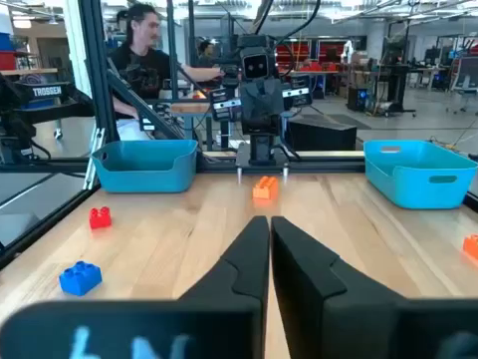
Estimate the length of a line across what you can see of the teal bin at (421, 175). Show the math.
Actual size ≈ 19.3 cm
Edge pixels: (366, 175), (474, 175)
Size in pixels = 474 - 366 = 108 px
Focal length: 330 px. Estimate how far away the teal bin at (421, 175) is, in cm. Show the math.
Distance from the camera = focal length × actual size / size in pixels = 330 × 19.3 / 108 = 59.0 cm
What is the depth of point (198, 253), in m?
0.454
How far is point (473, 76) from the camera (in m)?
4.566
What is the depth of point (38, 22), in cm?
368.2
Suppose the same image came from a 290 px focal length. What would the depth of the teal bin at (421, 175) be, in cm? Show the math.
Distance from the camera = focal length × actual size / size in pixels = 290 × 19.3 / 108 = 51.8 cm
